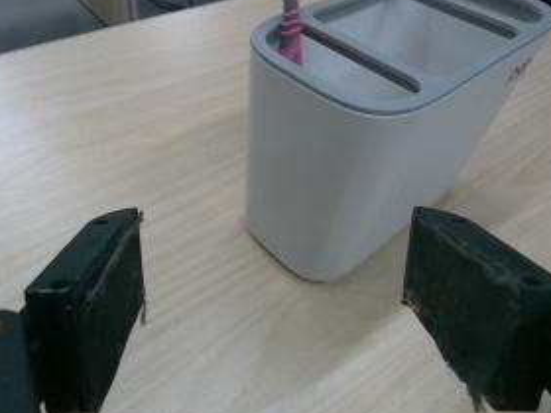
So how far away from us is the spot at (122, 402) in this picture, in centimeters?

17.5

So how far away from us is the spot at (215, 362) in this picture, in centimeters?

19.2

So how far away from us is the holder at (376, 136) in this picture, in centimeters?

15.3

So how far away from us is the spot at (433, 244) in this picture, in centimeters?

8.8

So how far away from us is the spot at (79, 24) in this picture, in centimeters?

171.0

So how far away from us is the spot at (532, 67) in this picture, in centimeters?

43.0

